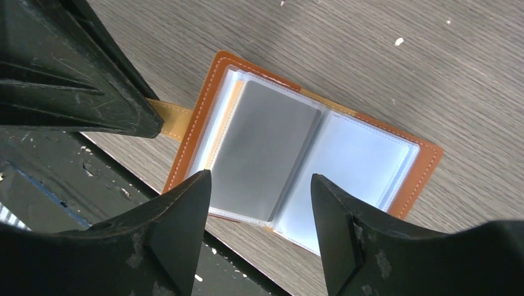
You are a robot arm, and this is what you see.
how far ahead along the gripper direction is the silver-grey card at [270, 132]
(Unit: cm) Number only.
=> 3.1
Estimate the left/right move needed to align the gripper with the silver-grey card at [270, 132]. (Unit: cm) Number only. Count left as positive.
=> -0.7
